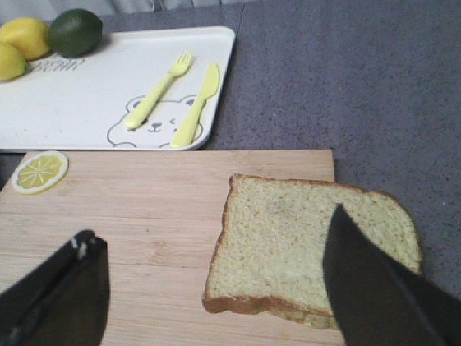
Operator: Relative to the gripper, how far over to the left or right is the bread at (305,245)?
Robot: 7.0 cm to the right
Operator: how much further forward from the gripper tips to the bread at (305,245)
Robot: 15.7 cm
Operator: The yellow fork at (159,91) is on the left or the right of the end effector?
Robot: left
